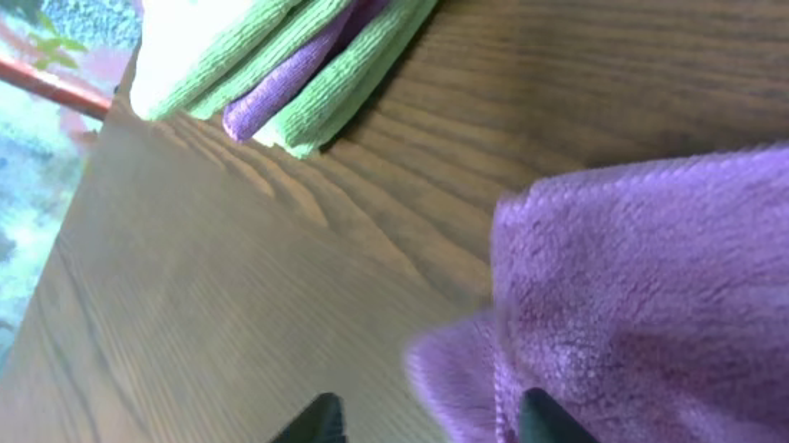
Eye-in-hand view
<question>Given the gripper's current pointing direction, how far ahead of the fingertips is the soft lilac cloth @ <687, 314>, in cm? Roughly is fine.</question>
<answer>approximately 3 centimetres</answer>
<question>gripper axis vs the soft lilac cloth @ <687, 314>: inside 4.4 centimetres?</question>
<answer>no</answer>
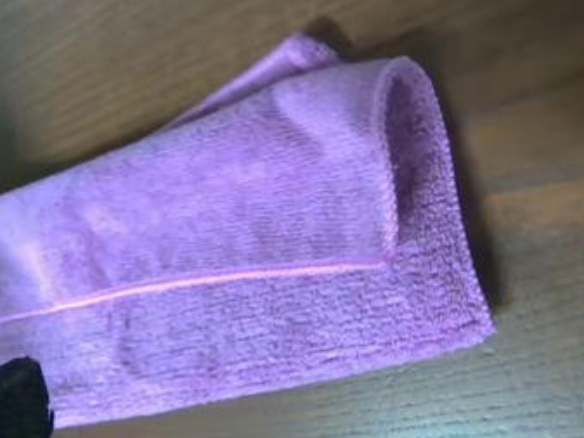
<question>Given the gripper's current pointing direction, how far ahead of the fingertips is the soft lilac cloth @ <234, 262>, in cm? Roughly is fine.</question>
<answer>approximately 11 centimetres</answer>
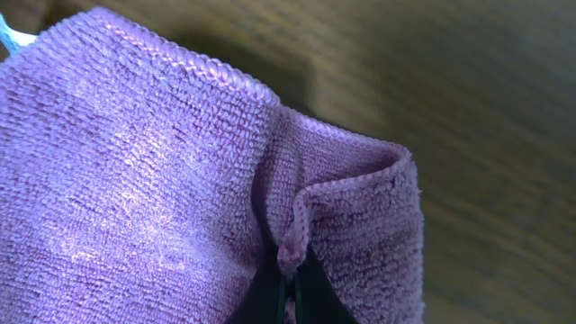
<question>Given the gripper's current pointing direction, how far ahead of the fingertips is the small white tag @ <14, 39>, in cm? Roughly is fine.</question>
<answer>approximately 3 centimetres</answer>
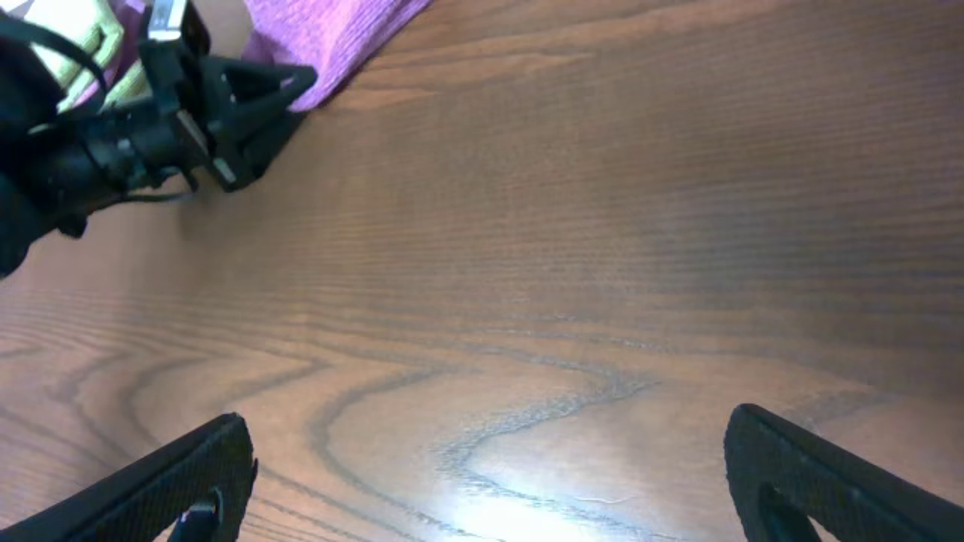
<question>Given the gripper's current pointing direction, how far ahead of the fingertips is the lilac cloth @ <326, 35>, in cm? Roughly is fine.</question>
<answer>approximately 33 centimetres</answer>
